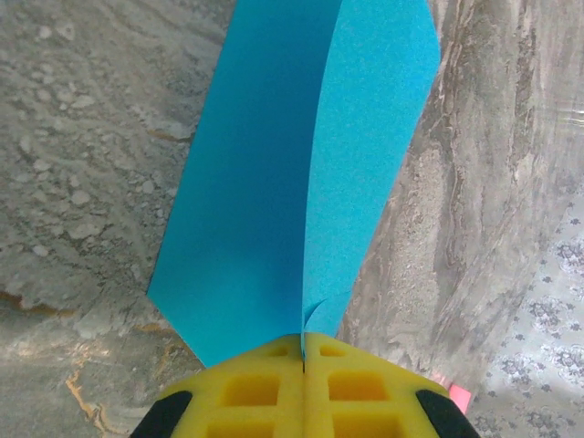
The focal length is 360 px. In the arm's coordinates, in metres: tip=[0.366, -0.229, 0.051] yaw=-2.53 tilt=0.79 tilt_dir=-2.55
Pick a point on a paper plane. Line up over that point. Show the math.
Paper plane: pixel (265, 182)
Where the gripper would land: (273, 332)
Gap right in the image ≈ 0.006 m (measured parallel to the ground, though from here the point appears left of the landing spot)
Gap up in the image ≈ 0.041 m
Image right, in the arm's axes = (cos(yaw), sin(yaw)) = (cos(-2.53), sin(-2.53)) = (-0.819, -0.574)
Image up, in the arm's axes = (-sin(yaw), cos(yaw)) = (0.574, -0.819)
Move = gap right · image right + gap up · image up = 0.006 · (-0.819, -0.574) + 0.041 · (0.574, -0.819) = (0.019, -0.037) m
New position = tip + move = (0.366, -0.229) + (0.019, -0.037) = (0.385, -0.266) m
Length of the move = √(0.019² + (-0.037)²) = 0.042 m
Lined up before the move (within 0.02 m)? 0.042 ≥ 0.02, so no
